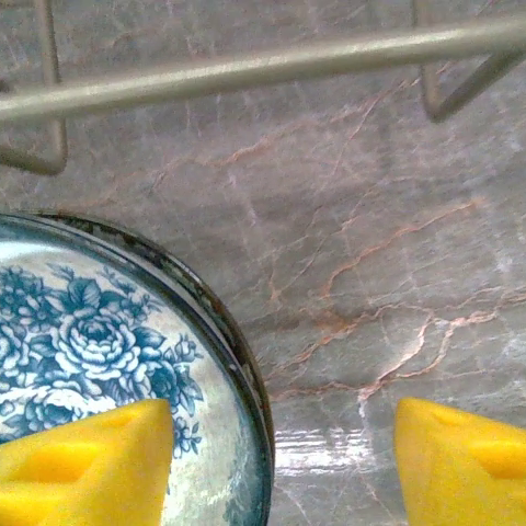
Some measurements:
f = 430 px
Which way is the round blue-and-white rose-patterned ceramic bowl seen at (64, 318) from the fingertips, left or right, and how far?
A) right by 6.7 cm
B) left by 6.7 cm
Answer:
B
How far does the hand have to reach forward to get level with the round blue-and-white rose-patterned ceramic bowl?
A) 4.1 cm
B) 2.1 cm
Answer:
A
